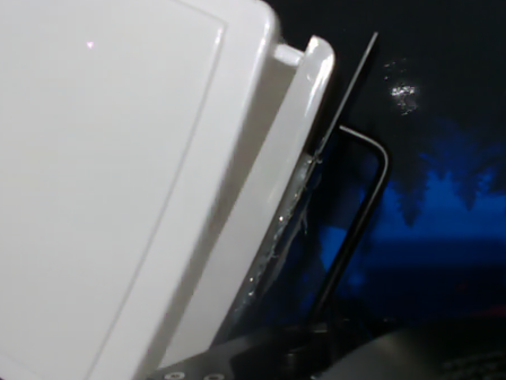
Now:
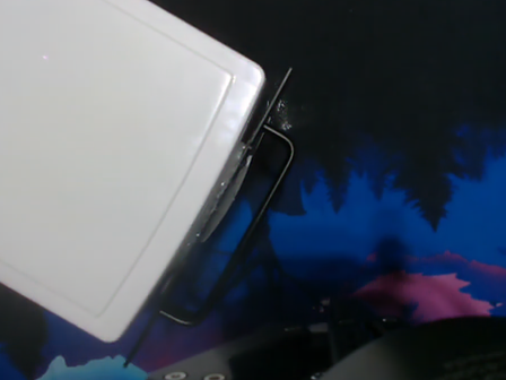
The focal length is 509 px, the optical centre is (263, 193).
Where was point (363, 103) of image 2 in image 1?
[442, 81]
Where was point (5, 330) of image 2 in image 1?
hidden
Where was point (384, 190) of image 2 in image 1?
[477, 196]
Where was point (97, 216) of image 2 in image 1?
[37, 259]
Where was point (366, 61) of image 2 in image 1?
[445, 25]
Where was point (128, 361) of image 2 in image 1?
out of view
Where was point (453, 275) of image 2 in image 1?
out of view
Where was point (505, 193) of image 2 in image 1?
out of view
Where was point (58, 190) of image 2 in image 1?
out of view
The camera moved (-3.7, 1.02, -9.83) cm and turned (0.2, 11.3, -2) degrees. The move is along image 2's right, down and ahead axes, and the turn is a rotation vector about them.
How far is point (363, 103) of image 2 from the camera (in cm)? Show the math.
In image 1: (442, 81)
Lens distortion: small
Without the rotation = (442, 81) rotated by (-0.2, -11.3, 2) degrees = (339, 92)
Disparity in x = 339 - 363 = -24 px
Pixels from centre = 339 - 263 = 76 px
Depth = (focal length × move right - pixels from centre × move ahead) / disparity = (509 × (-3.7) - 76 × (-9.83)) / (-24) = (-1883.3 - (-747.08)) / (-24) = -1136.22 / (-24) = 47.3 cm
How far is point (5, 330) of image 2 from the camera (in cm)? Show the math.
In image 1: hidden, so can't triangulate
Depth by eye ≈ 48.4 cm
